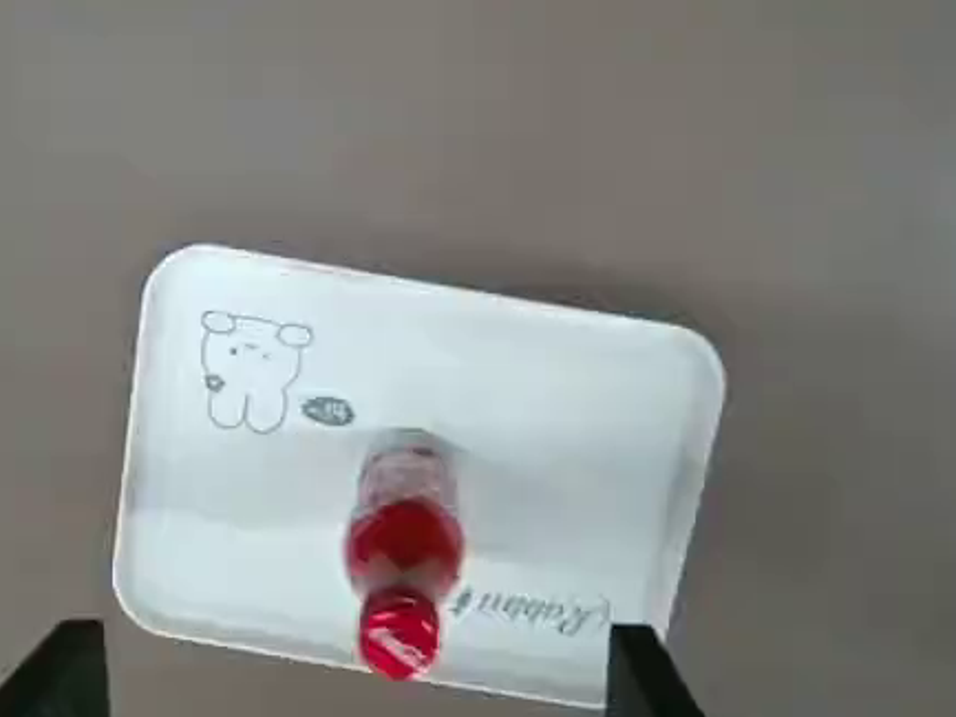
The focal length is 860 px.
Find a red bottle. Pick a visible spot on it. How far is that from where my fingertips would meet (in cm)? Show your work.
Where the fingertips would meet: at (362, 636), depth ~ 15.6 cm
Red bottle: at (407, 534), depth ~ 33.7 cm
Ahead = object depth - fingertip depth = 33.7 - 15.6 = 18.1 cm
Right of the fingertips ~ 0.8 cm
Down from the fingertips ~ 1.9 cm
Total distance = sqrt(ahead**2 + right**2 + down**2) = sqrt(18.1**2 + 0.8**2 + 1.9**2) = 18.2 cm
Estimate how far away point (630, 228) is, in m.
0.444
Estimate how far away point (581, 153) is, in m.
0.439
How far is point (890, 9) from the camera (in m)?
0.423
